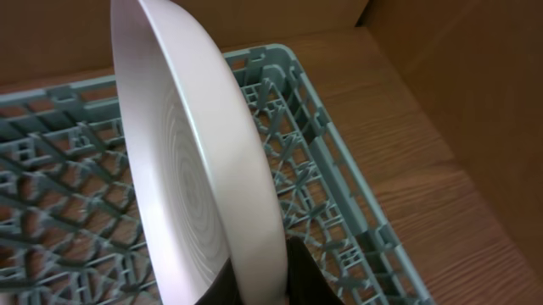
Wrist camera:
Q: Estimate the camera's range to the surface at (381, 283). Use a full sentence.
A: The z-distance from the camera to the surface at (381, 283) is 38.8 centimeters.
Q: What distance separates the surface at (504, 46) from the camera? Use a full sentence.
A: From the lens, the surface at (504, 46) is about 42.5 centimeters away.
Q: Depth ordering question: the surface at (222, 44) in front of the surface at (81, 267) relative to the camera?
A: no
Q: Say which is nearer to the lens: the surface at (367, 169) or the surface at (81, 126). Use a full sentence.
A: Of the surface at (367, 169) and the surface at (81, 126), the lower depth value goes to the surface at (81, 126).
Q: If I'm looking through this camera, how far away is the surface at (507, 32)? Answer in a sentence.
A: The camera's distance to the surface at (507, 32) comes out to 41.7 centimeters.
